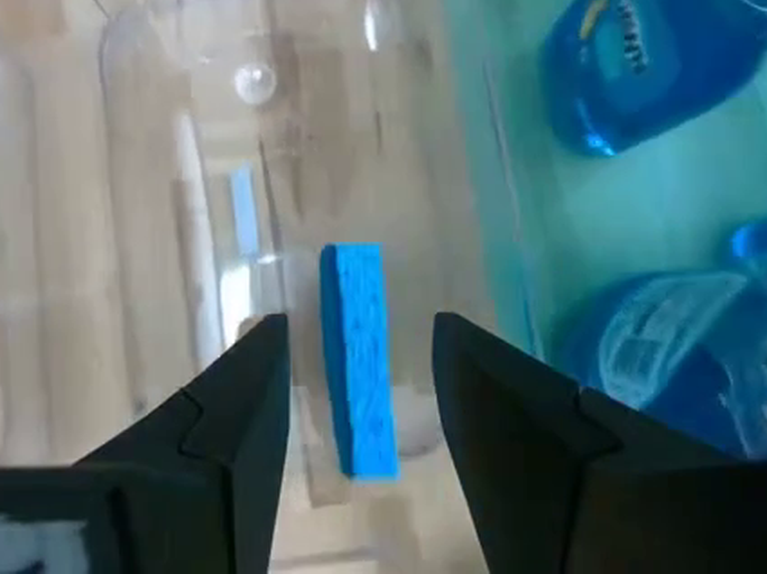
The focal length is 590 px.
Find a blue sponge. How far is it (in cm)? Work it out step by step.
Location: (354, 336)
Edge pixels: (348, 246), (366, 478)
Span in pixels = sqrt((366 - 348)**2 + (478 - 246)**2) = 233 px
Real span ~ 6.3 cm
Distance = focal length * real span / span in pixels = 590 * 6.3 / 233 = 16.0 cm
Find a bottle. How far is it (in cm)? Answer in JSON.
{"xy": [672, 24], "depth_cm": 17.8}
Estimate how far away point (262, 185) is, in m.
0.273
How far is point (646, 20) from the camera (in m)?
0.189
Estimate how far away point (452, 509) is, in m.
0.255
